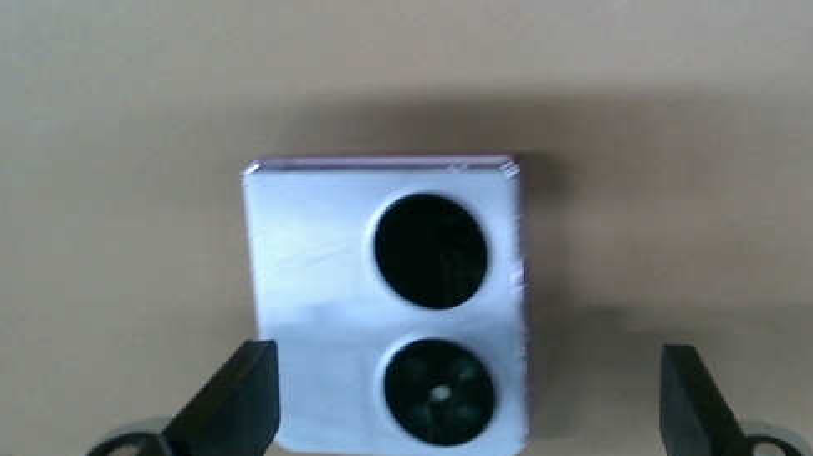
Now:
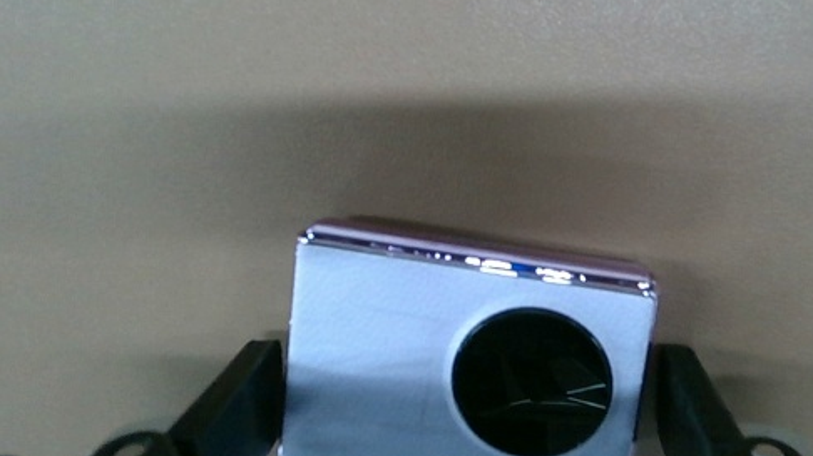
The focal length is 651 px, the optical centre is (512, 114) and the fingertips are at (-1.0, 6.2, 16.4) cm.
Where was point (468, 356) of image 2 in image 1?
[381, 237]
